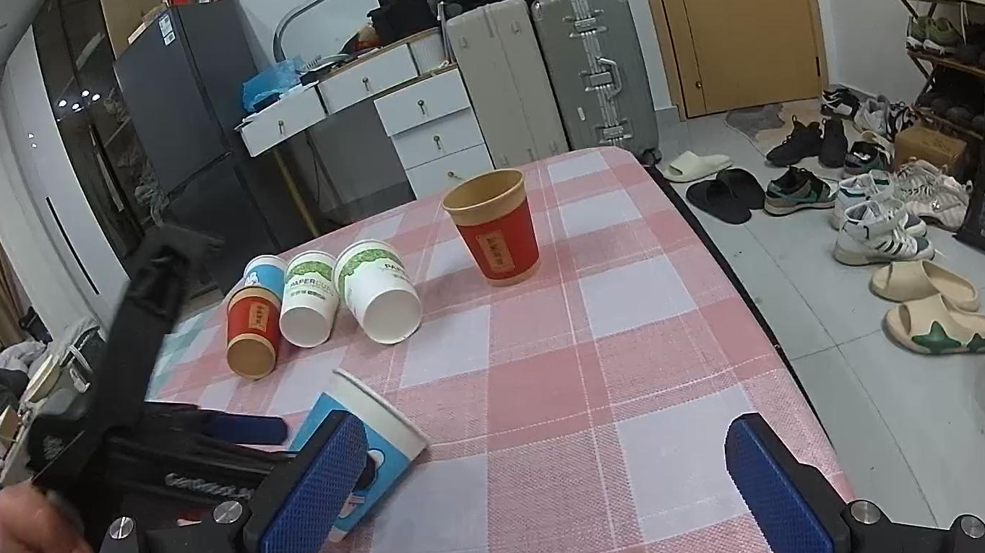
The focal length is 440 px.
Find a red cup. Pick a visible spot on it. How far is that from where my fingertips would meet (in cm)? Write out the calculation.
Where the fingertips would meet: at (546, 413), depth ≈ 12.9 cm
Red cup: at (487, 209), depth ≈ 33.7 cm
Forward = object depth − fingertip depth = 33.7 − 12.9 = 20.8 cm
Right of the fingertips ≈ -4.4 cm
Down from the fingertips ≈ -10.0 cm
Straight-line distance = √(forward² + right² + down²) = √(20.8² + (-4.4)² + (-10.0)²) = 23.5 cm
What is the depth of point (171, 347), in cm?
80.9
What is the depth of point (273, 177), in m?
1.86
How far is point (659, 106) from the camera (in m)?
2.20
